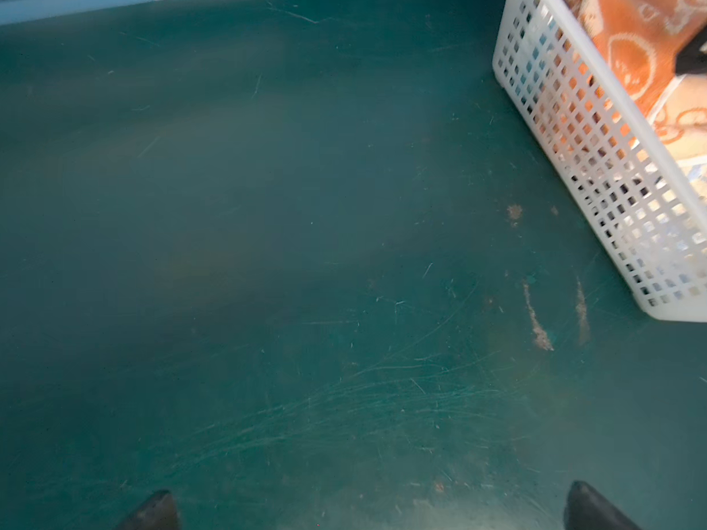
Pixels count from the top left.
Query: Camera-to-white basket @ (599, 189) range, in centimetres? No need to be exact. Digits only.
Result: 30
Query: How far back from the lens is the spot at pixel (427, 380), in centimetres? No need to be exact. Digits only.
Result: 27
Query: What's the depth to the spot at pixel (340, 486), in centimetres? No need to be exact. Digits only.
Result: 24
